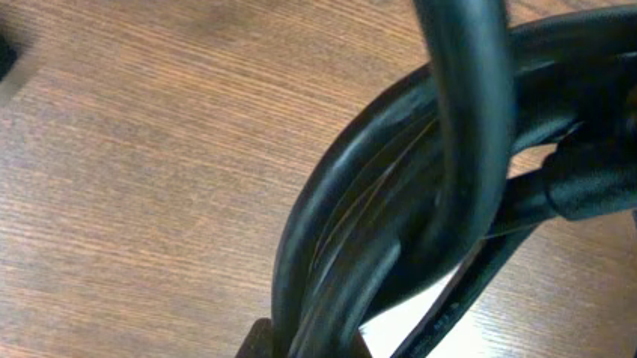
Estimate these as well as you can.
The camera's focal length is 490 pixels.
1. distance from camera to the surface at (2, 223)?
about 23 cm
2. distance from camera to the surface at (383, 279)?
about 8 cm
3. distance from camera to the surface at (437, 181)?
about 8 cm
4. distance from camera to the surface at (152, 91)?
about 23 cm
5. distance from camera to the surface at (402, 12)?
about 25 cm
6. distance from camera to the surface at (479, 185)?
about 7 cm
